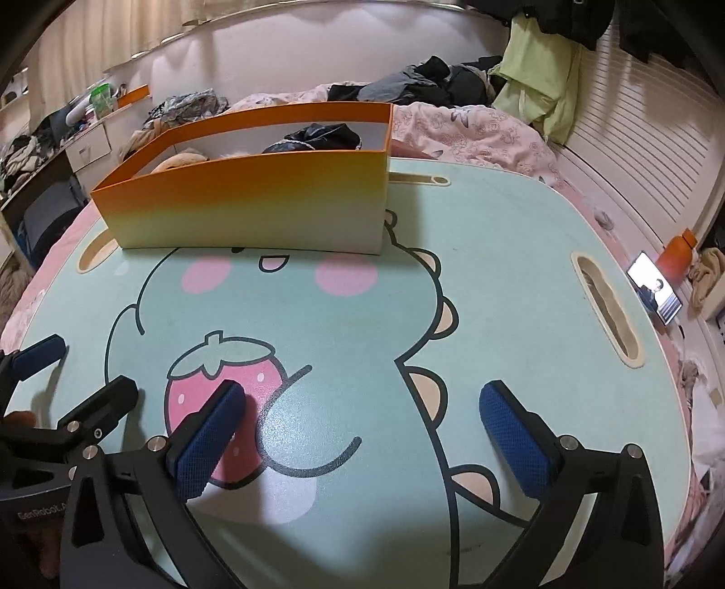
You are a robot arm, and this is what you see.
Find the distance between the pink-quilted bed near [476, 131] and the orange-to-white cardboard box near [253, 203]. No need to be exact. 0.57 metres.
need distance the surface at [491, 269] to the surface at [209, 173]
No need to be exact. 0.18 metres.
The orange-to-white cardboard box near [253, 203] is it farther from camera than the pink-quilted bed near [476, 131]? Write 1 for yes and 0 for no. 0
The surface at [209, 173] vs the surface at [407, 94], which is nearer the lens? The surface at [209, 173].
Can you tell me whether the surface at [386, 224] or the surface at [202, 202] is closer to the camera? The surface at [202, 202].
